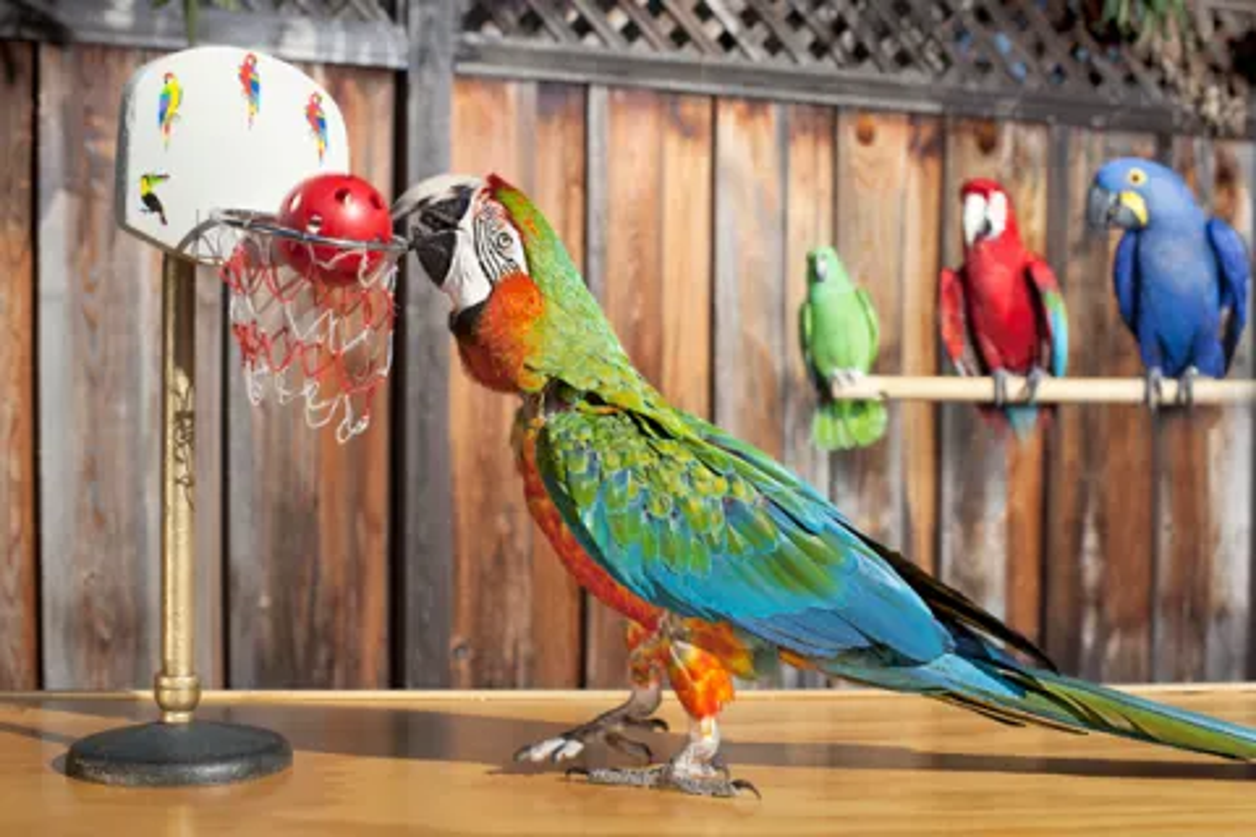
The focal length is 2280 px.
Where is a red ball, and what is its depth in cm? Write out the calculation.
Location: (336, 221)
Endpoints: (289, 262), (378, 192)
Span in the image = √((378 − 289)² + (262 − 192)²) = 113 px
True span ≈ 7.7 cm
Depth = focal length × true span / span in the image = 2280 × 7.7 / 113 = 155.4 cm
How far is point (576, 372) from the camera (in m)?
1.622
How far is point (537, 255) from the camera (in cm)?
164.3
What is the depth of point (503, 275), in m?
1.625
